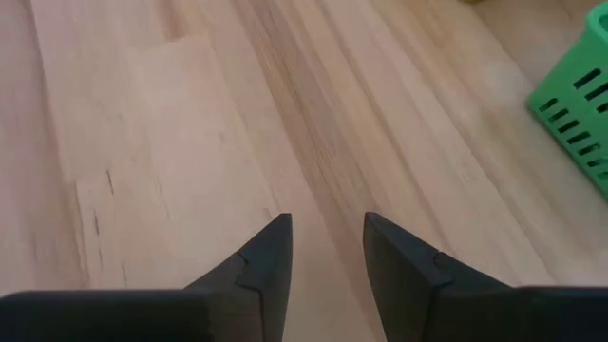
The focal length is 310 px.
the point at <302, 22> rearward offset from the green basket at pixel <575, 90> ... 49 mm
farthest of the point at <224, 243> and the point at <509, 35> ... the point at <509, 35>
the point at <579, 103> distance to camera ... 139 mm
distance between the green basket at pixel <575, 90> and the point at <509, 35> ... 71 mm
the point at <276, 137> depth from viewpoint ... 163 mm
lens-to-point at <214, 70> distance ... 175 mm
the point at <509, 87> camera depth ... 177 mm
